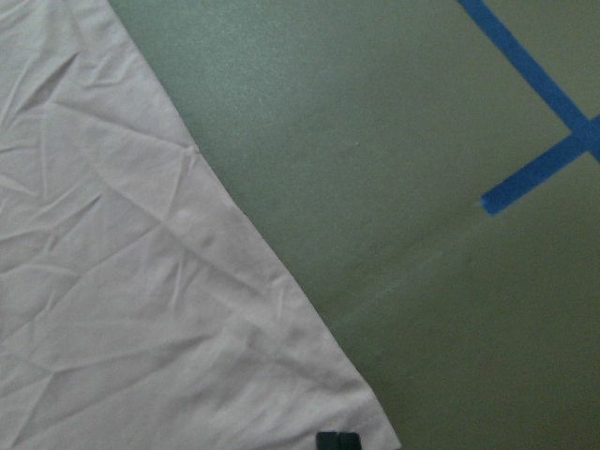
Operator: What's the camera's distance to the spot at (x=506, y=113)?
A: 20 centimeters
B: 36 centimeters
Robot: A
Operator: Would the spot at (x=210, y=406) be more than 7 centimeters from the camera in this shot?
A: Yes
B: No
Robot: A
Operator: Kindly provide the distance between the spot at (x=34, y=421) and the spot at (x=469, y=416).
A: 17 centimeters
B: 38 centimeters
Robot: A
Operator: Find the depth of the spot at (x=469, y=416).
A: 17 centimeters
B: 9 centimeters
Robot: A
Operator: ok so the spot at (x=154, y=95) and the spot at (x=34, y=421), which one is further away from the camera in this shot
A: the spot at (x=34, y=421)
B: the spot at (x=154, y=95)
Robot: B
